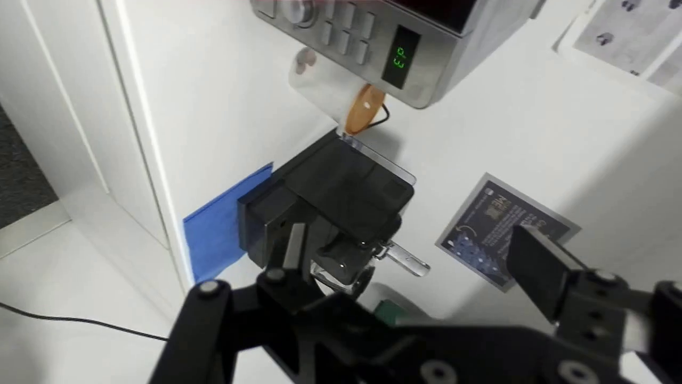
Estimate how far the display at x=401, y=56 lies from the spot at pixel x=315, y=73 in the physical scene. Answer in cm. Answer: 25.2
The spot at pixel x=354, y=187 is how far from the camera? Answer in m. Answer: 0.767
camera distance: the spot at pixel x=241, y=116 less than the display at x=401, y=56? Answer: no
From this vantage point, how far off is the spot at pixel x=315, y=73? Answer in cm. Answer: 57.5
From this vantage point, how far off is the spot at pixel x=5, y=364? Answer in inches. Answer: 43.9
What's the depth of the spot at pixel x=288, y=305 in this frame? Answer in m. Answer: 0.102
